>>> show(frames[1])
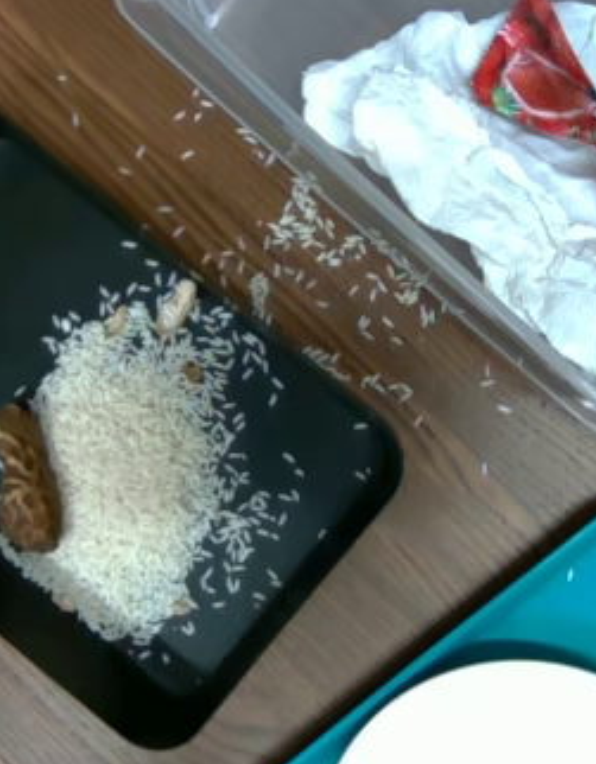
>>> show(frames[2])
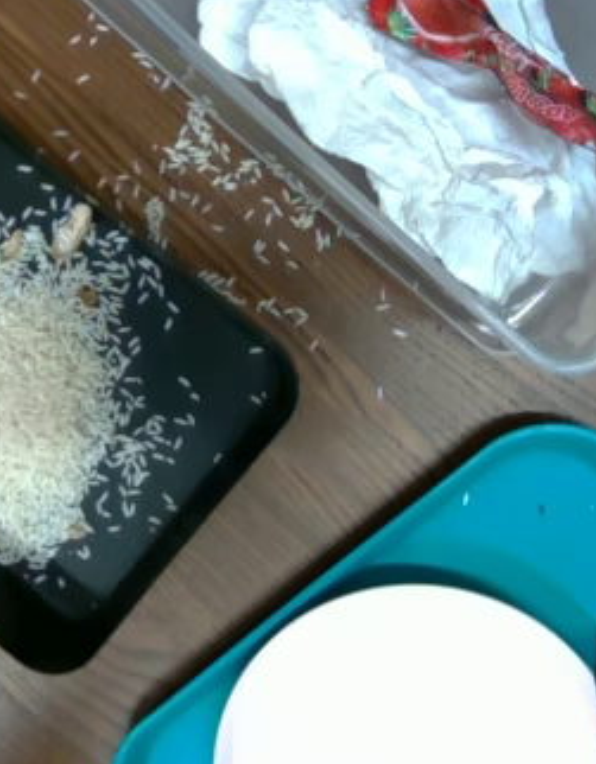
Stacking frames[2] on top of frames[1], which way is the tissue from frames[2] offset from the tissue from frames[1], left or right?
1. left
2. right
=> 1
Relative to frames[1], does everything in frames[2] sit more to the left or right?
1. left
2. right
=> 1
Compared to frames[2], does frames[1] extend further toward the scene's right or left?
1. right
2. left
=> 2
